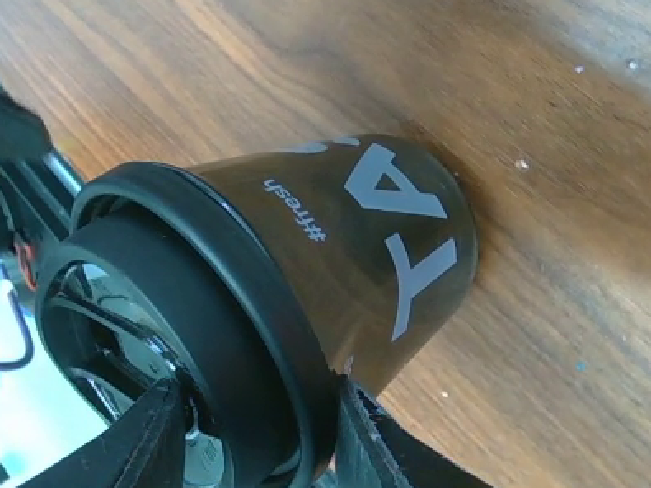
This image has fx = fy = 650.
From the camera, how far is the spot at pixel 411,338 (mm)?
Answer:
The camera sees the spot at pixel 411,338 at a depth of 166 mm.
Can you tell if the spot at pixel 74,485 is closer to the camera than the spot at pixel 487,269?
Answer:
yes
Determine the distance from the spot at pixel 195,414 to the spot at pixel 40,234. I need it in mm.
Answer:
The 3D distance between the spot at pixel 195,414 and the spot at pixel 40,234 comes to 322 mm.
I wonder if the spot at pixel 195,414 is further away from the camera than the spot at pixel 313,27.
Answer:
no
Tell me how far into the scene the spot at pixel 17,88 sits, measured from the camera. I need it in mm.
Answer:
From the viewpoint of this photo, the spot at pixel 17,88 is 381 mm away.
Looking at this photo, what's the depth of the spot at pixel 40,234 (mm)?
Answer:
Seen from the camera, the spot at pixel 40,234 lies at a depth of 406 mm.
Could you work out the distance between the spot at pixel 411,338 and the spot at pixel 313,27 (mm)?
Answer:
The Euclidean distance from the spot at pixel 411,338 to the spot at pixel 313,27 measures 110 mm.
